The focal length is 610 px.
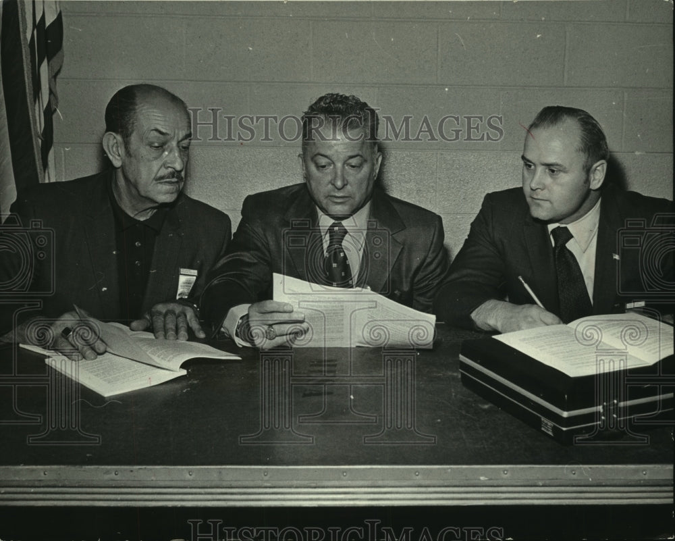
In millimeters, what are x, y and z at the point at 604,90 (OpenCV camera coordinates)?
(1343, -903, 3080)

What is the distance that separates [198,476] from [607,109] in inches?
110

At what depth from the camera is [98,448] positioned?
128 centimetres

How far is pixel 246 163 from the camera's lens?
122 inches

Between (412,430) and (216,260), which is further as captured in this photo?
(216,260)

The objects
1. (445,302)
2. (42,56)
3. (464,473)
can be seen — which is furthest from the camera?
(42,56)

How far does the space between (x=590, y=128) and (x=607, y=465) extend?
1699 millimetres

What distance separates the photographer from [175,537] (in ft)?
6.98

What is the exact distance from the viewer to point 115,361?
1.73m

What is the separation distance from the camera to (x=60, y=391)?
5.16 feet

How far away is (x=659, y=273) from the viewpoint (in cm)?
257

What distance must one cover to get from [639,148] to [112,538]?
2.99 m

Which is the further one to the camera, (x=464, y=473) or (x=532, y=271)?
(x=532, y=271)

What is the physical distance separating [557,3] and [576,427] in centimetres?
245

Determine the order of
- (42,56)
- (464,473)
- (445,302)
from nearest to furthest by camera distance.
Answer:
1. (464,473)
2. (445,302)
3. (42,56)

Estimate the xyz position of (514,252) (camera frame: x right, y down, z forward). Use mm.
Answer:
(746, -77, 2576)

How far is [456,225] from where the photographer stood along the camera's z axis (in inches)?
125

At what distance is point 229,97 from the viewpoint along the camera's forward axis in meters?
3.01

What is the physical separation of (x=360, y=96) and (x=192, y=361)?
173 cm

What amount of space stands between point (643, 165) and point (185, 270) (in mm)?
2358

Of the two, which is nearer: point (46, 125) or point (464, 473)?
point (464, 473)

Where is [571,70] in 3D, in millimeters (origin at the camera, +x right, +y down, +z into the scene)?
(1166, -996, 3053)

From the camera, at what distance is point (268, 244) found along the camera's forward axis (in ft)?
8.79
